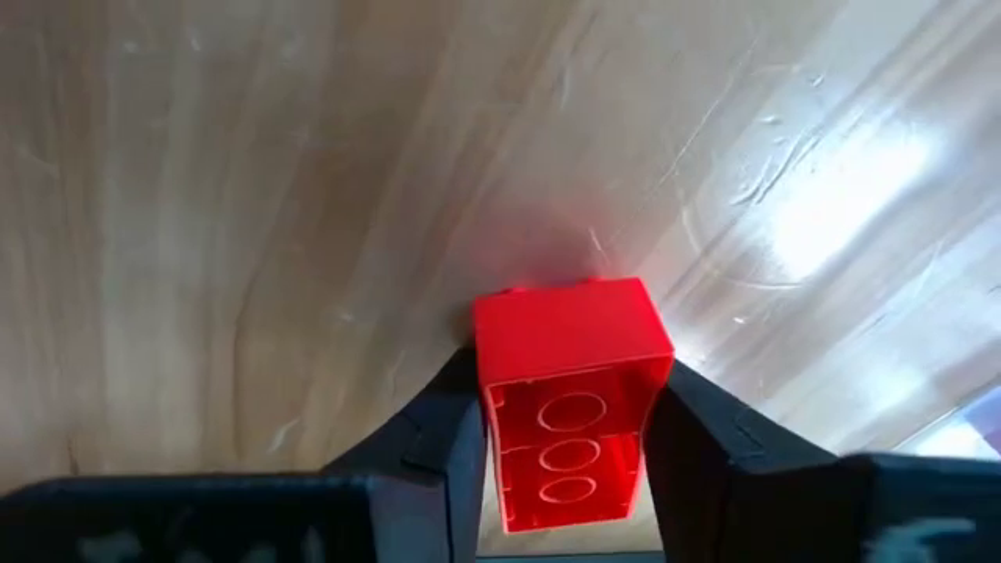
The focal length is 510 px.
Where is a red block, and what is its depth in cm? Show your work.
Location: (566, 390)
Edges: (488, 415), (660, 392)
Apparent size = sqrt((660 - 488)^2 + (415 - 392)^2) = 174 px
Actual size: about 2.9 cm
Depth = focal length * actual size / apparent size = 510 * 2.9 / 174 = 8.5 cm
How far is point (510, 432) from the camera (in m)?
0.088
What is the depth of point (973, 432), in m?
0.215
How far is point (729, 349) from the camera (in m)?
0.134
